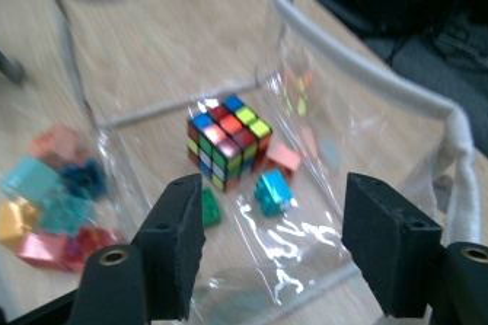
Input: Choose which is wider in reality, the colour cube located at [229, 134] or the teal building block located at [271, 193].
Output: the colour cube
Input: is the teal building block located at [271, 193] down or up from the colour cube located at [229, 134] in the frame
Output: down
